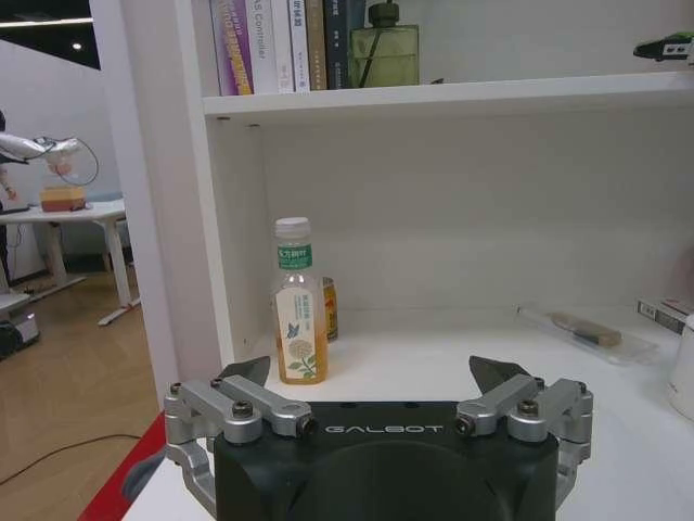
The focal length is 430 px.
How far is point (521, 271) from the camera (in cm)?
74.4
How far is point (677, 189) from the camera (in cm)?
69.5
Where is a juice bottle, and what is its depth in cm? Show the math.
Pixel: (297, 292)
Edge pixels: (291, 218), (305, 383)
Size in the image = √((305 − 291)² + (383 − 218)²) = 166 px
Physical size ≈ 20.2 cm
Depth = focal length × physical size ÷ size in the image = 430 × 20.2 ÷ 166 = 52.3 cm
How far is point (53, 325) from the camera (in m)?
2.80
